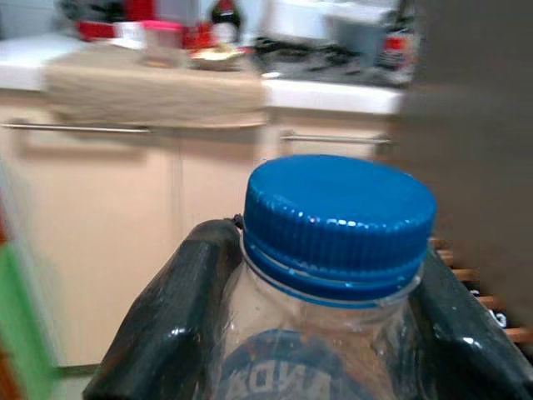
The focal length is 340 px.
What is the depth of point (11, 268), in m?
0.645
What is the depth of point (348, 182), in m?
0.068
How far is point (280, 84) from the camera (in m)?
0.563
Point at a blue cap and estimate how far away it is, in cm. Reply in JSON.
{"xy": [341, 212], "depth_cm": 5.7}
